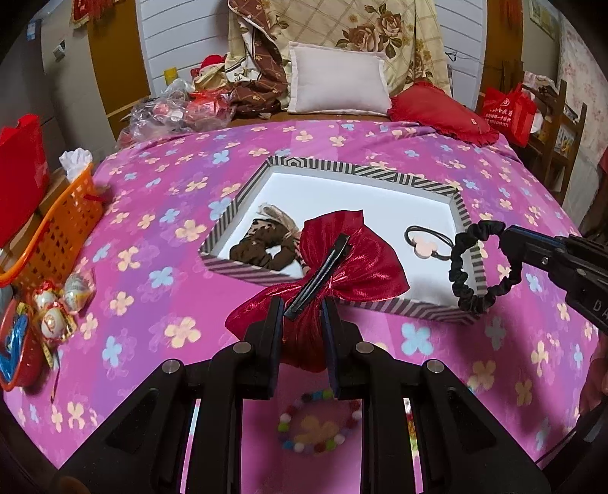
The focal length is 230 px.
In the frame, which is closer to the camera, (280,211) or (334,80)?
(280,211)

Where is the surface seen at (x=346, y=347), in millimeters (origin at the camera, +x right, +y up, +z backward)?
(17, -37, -82)

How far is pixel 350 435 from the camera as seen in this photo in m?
0.151

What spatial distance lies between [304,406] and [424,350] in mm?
129

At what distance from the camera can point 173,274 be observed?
272 mm

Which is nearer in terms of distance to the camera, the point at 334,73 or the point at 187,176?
the point at 187,176

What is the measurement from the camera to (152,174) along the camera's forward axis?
17.96 inches

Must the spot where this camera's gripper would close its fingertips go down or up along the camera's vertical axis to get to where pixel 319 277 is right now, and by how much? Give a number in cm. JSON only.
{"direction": "up", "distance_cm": 2.0}

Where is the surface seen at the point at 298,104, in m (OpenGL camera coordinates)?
(-0.010, 0.530, -0.744)

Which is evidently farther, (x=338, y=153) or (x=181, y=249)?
(x=338, y=153)

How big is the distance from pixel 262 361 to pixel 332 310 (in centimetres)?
4.2

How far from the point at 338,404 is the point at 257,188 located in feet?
1.038

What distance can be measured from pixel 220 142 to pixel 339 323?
0.584 metres

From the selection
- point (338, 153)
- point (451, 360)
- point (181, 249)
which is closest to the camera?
point (451, 360)

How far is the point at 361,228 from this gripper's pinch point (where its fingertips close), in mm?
61

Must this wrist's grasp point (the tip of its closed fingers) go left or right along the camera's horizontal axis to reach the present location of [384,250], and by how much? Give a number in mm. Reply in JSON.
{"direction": "right", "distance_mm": 48}

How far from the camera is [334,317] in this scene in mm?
99

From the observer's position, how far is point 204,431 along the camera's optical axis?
4.2 cm

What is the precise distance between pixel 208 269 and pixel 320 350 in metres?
0.200

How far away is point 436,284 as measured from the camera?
24.4cm

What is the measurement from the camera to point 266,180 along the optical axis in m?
0.385

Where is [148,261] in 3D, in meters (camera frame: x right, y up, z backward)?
(-0.219, -0.018, -0.285)

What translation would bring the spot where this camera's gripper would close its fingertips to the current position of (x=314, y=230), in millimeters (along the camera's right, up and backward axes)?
(9, 47, -20)

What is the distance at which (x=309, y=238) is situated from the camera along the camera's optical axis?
0.150m

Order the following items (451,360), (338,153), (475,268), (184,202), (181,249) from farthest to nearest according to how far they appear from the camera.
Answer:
1. (338,153)
2. (184,202)
3. (181,249)
4. (475,268)
5. (451,360)

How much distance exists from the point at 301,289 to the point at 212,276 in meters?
0.181

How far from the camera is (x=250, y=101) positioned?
0.694 meters
